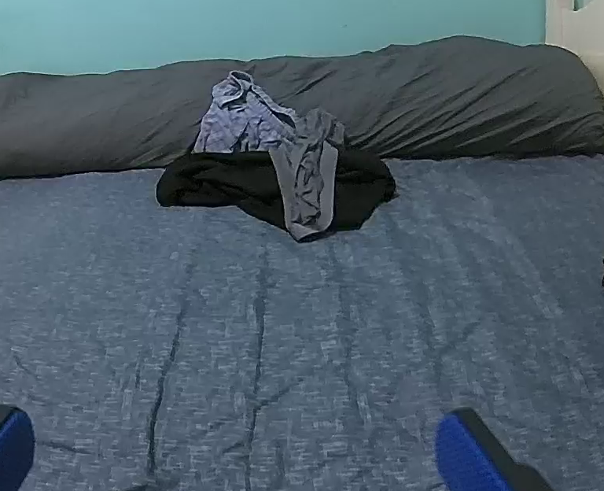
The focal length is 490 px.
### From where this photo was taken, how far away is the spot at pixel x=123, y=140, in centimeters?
99.2 centimeters.

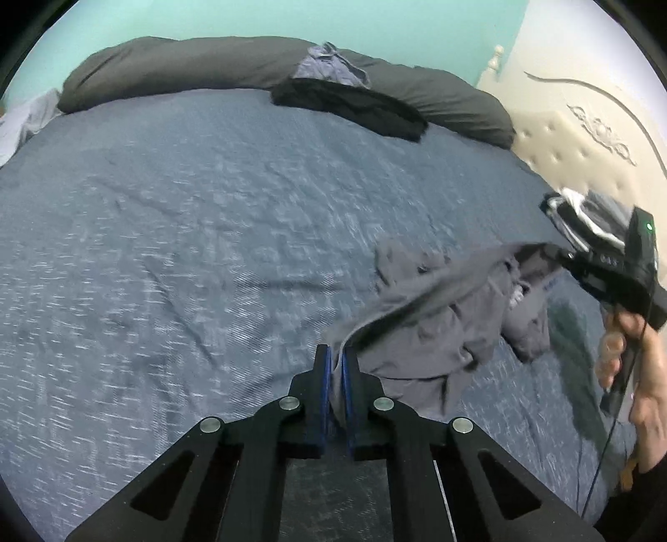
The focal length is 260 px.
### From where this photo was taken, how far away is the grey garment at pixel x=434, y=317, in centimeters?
18.1 centimeters.

